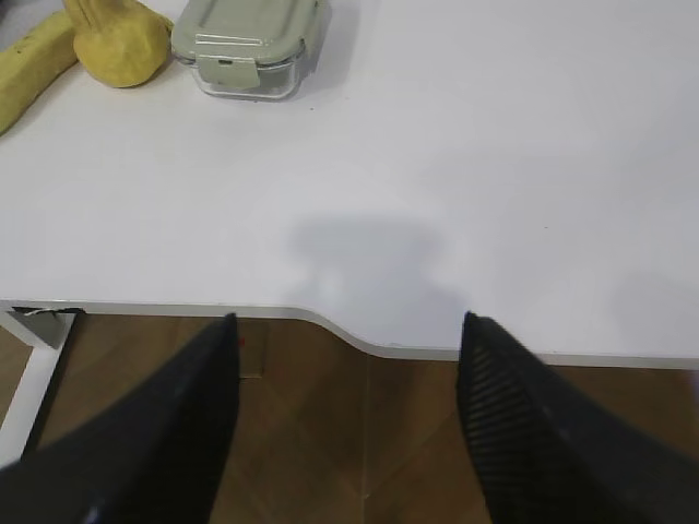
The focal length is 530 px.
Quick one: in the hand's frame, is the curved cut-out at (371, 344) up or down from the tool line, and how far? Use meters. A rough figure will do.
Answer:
Move 0.12 meters down.
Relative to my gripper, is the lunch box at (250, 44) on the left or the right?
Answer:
Confirmed: left.
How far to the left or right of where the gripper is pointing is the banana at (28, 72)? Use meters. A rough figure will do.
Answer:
I'd say 0.25 meters to the left.
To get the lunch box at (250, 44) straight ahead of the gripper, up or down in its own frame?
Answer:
Go up.
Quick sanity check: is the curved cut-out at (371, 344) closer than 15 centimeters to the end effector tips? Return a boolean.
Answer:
false
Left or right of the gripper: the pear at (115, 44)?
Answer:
Left, no doubt.
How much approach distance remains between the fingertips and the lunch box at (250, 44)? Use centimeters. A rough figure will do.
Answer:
About 32 centimeters along the axis.
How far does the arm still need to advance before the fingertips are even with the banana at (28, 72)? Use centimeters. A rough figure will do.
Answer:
Estimated 36 centimeters.
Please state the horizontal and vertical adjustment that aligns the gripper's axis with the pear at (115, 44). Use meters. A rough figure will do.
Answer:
You'd move 0.17 meters to the left and 0.04 meters up.
